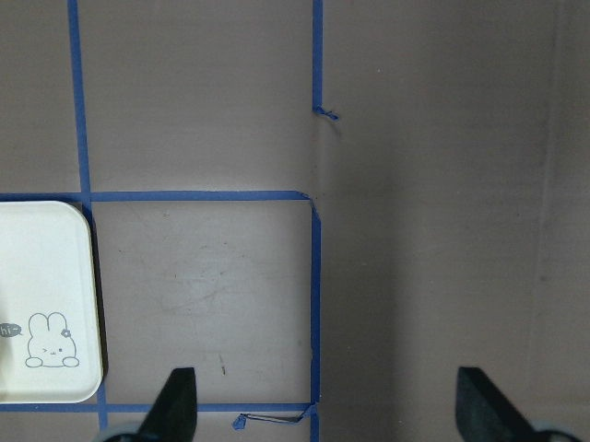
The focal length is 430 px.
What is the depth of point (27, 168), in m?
0.442
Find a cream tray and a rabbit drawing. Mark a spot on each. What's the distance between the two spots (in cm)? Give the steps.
Cream tray: at (47, 267), depth ≈ 45.7 cm
Rabbit drawing: at (49, 339), depth ≈ 46.9 cm
Difference in the image plane ≈ 8.1 cm
Depth difference = 46.9 - 45.7 = 1.2 cm
Total distance = sqrt(difference in the image plane^2 + depth difference^2) = sqrt(8.1^2 + 1.2^2) = 8.2 cm
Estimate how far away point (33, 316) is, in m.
0.465
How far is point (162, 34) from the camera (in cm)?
42.2
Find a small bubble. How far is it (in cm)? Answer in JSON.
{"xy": [9, 328], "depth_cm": 46.7}
